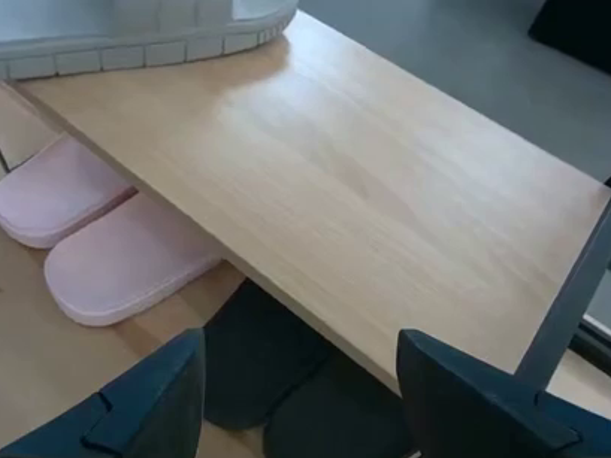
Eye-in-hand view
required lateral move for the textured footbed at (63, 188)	Left.
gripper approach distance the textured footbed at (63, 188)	30.8 cm.
